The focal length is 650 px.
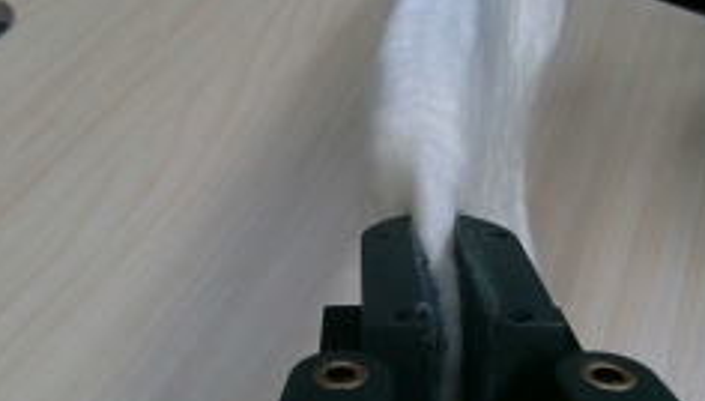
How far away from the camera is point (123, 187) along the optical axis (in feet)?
1.021

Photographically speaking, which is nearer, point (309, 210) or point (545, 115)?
point (309, 210)

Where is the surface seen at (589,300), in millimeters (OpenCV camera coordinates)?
(108, 45, 288)

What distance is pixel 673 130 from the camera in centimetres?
36.3

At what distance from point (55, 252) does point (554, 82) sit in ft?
0.926

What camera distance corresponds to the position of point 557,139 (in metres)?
0.352

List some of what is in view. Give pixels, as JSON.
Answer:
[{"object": "cloth", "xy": [476, 52]}]

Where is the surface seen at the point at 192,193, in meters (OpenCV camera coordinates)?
(-0.076, -0.003, 0.312)

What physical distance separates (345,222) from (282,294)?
4.8cm

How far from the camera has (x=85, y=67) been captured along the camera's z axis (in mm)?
361

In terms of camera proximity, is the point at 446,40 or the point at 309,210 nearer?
the point at 446,40

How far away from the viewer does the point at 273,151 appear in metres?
0.331

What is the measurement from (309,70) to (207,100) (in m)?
0.060

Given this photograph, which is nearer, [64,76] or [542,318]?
[542,318]

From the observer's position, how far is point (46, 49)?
1.206ft

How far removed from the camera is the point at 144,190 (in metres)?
0.310

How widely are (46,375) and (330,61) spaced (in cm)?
22.2

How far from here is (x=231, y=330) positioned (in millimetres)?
268
